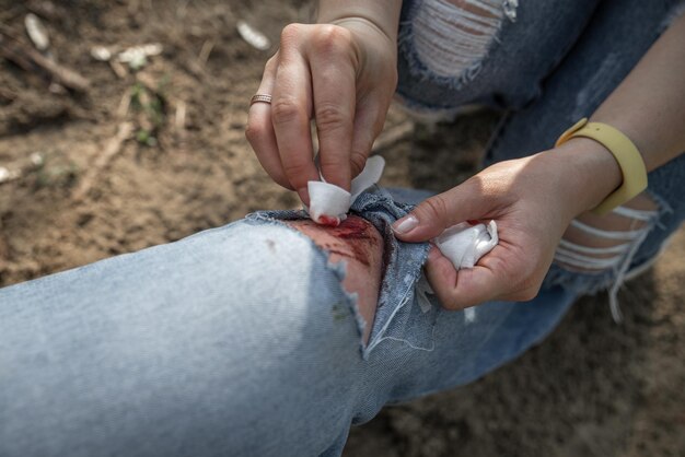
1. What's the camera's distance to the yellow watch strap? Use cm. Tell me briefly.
49.8 centimeters.
